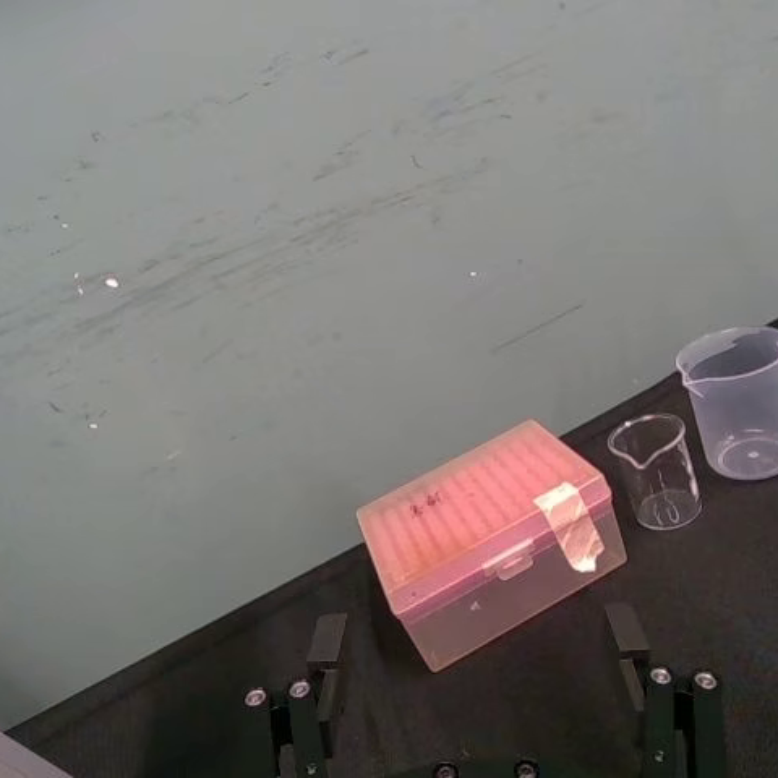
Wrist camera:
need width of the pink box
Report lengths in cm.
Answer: About 12.0 centimetres.
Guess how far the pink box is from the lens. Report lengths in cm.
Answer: About 31.2 centimetres.
